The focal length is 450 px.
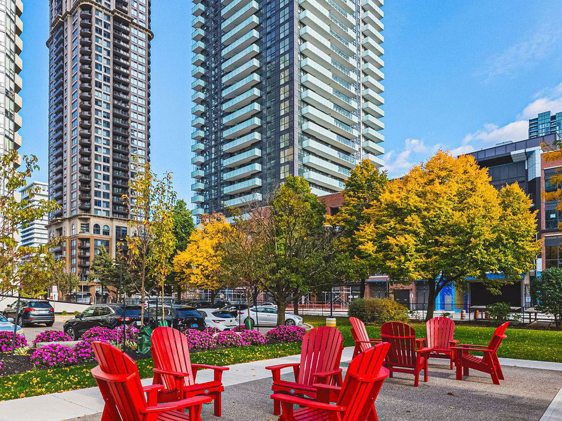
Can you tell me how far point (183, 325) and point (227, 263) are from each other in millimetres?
3329

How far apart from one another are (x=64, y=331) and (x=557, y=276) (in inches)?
907

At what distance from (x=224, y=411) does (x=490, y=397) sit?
4.43 m

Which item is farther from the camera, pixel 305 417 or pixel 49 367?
pixel 49 367

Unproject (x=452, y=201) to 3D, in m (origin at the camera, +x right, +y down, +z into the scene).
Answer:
(9.55, -0.44, 27.94)

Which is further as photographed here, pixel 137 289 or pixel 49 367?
pixel 137 289

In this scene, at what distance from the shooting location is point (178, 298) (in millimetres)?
49159

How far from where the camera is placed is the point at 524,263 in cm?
2789

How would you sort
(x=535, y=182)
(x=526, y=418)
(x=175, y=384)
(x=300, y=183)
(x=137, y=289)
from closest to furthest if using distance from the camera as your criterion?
1. (x=175, y=384)
2. (x=526, y=418)
3. (x=137, y=289)
4. (x=300, y=183)
5. (x=535, y=182)

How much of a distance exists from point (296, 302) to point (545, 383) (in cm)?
2064

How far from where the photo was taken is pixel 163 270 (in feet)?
45.9

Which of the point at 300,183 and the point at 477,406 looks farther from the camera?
the point at 300,183

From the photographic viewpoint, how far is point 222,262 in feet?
61.2

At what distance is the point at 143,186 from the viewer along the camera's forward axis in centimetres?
1302

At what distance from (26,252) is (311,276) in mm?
11887

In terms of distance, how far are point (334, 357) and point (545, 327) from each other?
23.3m

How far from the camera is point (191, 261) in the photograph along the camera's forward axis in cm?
3593

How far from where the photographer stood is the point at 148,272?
15.7 meters

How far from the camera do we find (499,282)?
160 feet

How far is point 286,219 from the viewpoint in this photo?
19224mm

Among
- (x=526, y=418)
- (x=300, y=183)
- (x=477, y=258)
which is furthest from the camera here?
(x=300, y=183)

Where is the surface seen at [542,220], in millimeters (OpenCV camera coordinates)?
(28034, 1303, 55014)

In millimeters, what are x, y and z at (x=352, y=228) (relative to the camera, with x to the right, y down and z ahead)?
(4804, 1379, 33383)
